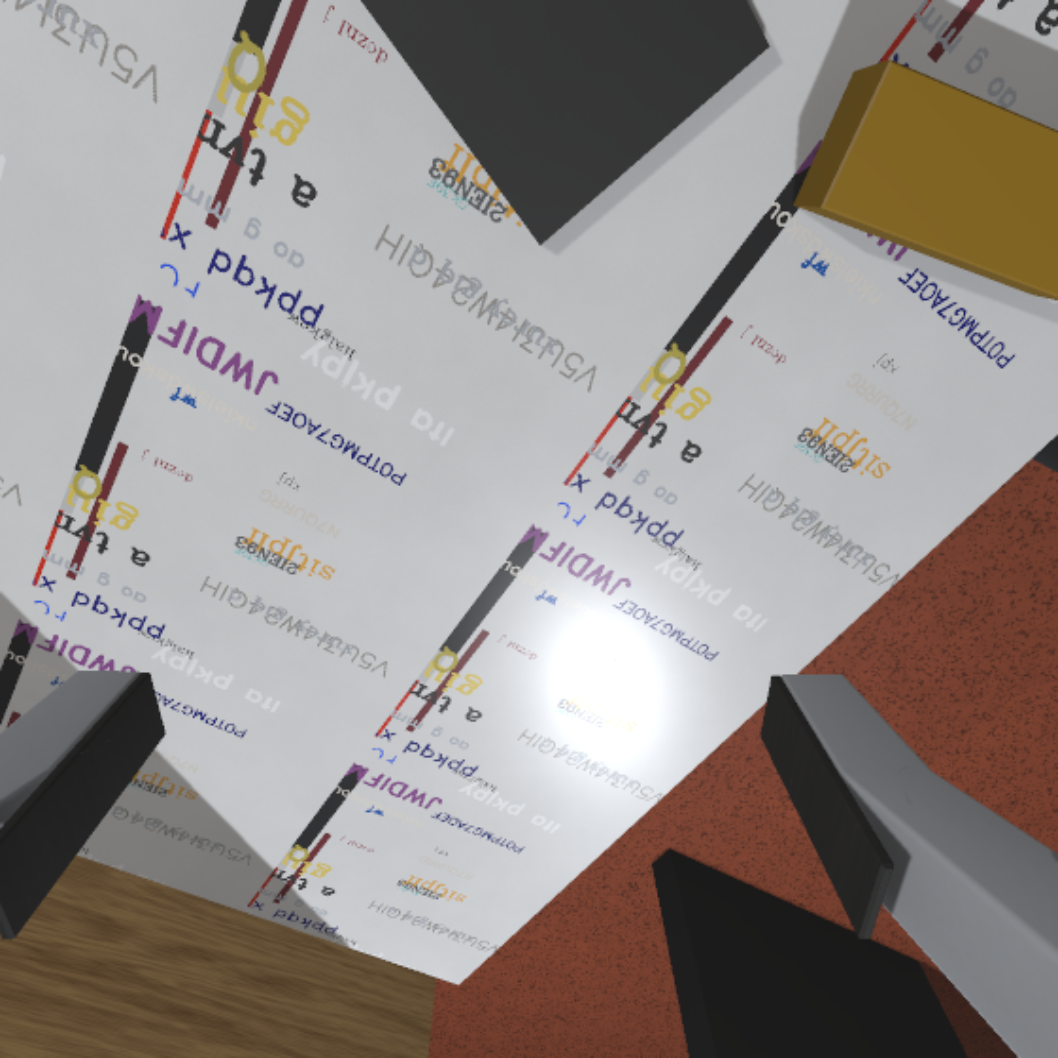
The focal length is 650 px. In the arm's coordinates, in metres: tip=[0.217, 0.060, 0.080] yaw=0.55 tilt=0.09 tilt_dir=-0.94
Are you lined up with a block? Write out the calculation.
Block: at (941, 176)
Going straight down, the gripper lands at: (497, 382)
Gap right in the picture ~ 0.131 m
Gap up in the picture ~ 0.069 m
Picture right, in the arm's axes = (cos(yaw), sin(yaw)) = (cos(0.55), sin(0.55)) = (0.853, 0.523)
Picture up, in the arm's axes = (-sin(yaw), cos(yaw)) = (-0.523, 0.853)
Move = gap right * picture right + gap up * picture up = 0.131 * (0.853, 0.523) + 0.069 * (-0.523, 0.853) = (0.076, 0.127) m
New position = tip + move = (0.217, 0.060) + (0.076, 0.127) = (0.293, 0.187) m
Length of the move = sqrt(0.076**2 + 0.127**2) = 0.148 m
Lined up (within 0.02 m)? 0.148 >= 0.02, so no
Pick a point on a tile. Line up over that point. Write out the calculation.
Tile: at (567, 84)
Going straight down, the gripper lands at: (497, 382)
Gap right in the picture ~ 0.022 m
Gap up in the picture ~ 0.091 m
Picture right, in the arm's axes = (cos(yaw), sin(yaw)) = (cos(0.55), sin(0.55)) = (0.853, 0.523)
Picture up, in the arm's axes = (-sin(yaw), cos(yaw)) = (-0.523, 0.853)
Move = gap right * picture right + gap up * picture up = 0.022 * (0.853, 0.523) + 0.091 * (-0.523, 0.853) = (-0.029, 0.089) m
New position = tip + move = (0.217, 0.060) + (-0.029, 0.089) = (0.188, 0.149) m
Length of the move = sqrt((-0.029)**2 + 0.089**2) = 0.094 m
Lined up to begin with (within 0.02 m)? 0.094 >= 0.02, so no
